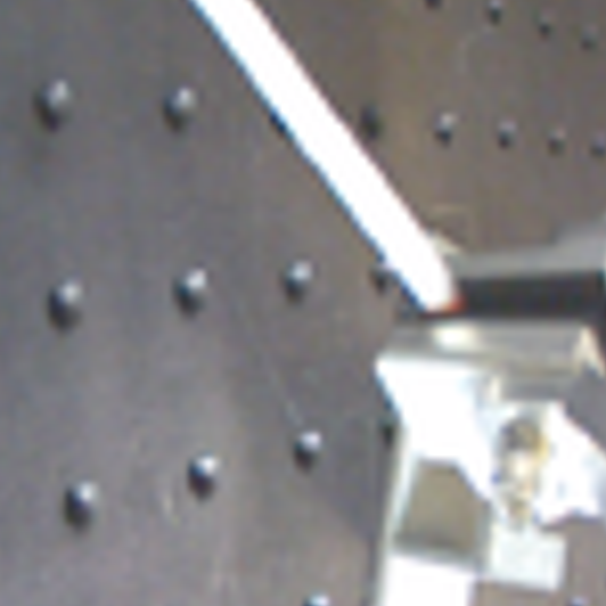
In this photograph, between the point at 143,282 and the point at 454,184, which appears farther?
the point at 454,184

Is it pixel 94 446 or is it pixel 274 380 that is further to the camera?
pixel 274 380

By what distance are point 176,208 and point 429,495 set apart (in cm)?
6.9

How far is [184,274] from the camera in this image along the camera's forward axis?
151 millimetres

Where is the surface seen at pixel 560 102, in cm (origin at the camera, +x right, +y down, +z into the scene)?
(7.3, -4.2, 23.7)

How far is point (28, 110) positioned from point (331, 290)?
0.068 meters

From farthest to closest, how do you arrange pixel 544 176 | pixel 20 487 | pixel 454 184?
pixel 544 176 → pixel 454 184 → pixel 20 487

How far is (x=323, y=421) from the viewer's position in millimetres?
172

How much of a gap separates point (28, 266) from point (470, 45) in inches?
4.83

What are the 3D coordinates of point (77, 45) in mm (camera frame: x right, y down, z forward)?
(-37, -32, 139)

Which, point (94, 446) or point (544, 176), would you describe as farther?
point (544, 176)

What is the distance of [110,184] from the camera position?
0.466 ft

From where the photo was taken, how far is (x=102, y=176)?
0.141 meters

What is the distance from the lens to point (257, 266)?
0.532 ft

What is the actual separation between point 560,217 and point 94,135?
141 mm

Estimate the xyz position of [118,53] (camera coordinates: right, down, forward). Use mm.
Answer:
(-31, -32, 144)

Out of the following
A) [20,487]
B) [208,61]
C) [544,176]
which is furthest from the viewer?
[544,176]

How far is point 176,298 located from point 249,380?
19mm

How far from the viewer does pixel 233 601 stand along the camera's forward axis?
15.5cm

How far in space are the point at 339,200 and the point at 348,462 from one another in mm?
40

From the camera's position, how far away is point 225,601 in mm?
154

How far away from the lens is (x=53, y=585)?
0.132 m

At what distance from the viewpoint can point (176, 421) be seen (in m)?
0.149
